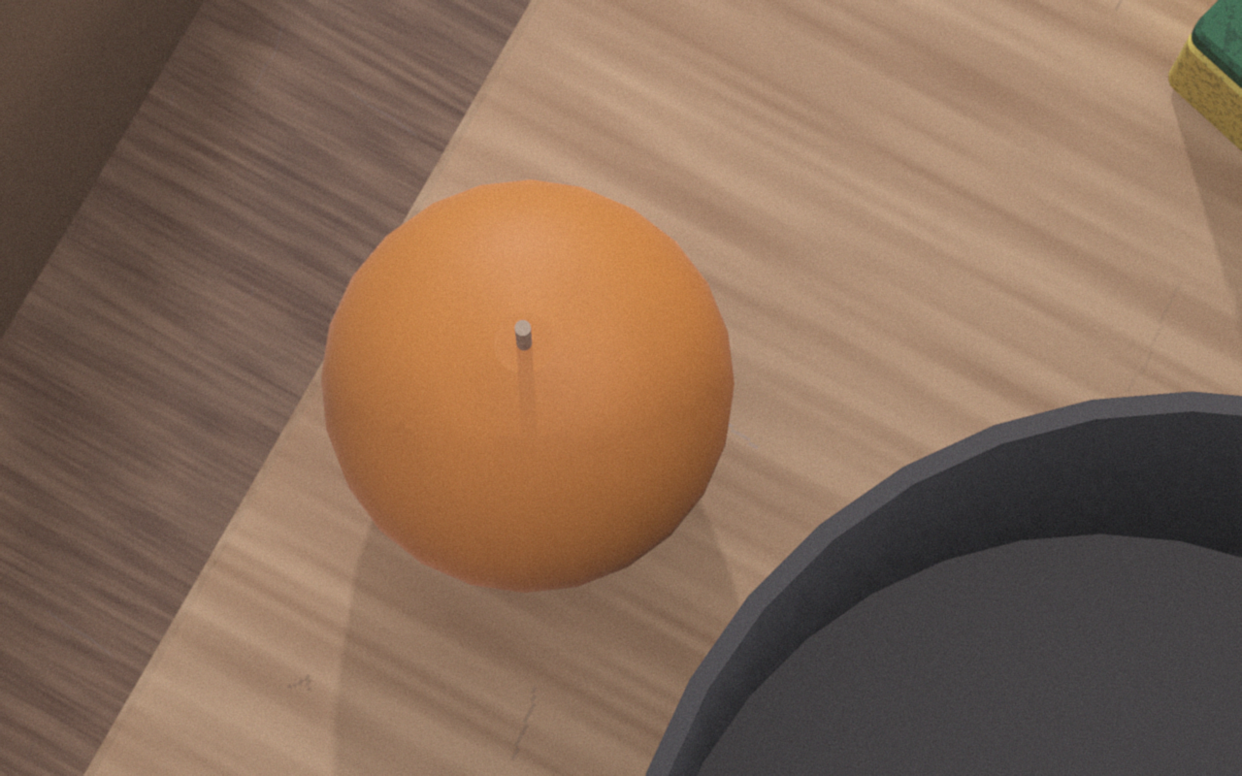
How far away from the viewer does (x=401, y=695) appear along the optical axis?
22.30 inches

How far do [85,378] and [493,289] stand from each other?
37.71 inches

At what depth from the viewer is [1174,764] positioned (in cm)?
56.1

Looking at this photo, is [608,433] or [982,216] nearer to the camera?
[608,433]

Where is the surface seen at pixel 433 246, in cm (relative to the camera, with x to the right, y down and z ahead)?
(-3.0, -2.3, 52.6)

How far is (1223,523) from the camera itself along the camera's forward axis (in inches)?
21.62

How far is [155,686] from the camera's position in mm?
567

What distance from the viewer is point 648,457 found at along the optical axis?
1.711 feet

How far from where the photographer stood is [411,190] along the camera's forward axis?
4.825 ft

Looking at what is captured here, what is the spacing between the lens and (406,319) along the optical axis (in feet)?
1.71

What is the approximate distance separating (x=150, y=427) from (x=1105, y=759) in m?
0.93

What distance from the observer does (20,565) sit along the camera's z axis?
4.702 feet

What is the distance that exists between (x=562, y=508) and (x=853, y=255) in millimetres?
92

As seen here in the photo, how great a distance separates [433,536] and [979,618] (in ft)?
0.33

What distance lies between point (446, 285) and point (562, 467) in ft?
0.11

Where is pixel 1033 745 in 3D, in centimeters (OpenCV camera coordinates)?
(7.0, 6.1, 56.1)

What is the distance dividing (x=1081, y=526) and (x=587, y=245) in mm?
103

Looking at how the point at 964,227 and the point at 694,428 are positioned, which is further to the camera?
the point at 964,227

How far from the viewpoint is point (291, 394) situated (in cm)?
145.0

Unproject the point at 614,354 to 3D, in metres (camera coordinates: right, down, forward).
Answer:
(-0.001, -0.005, 0.517)
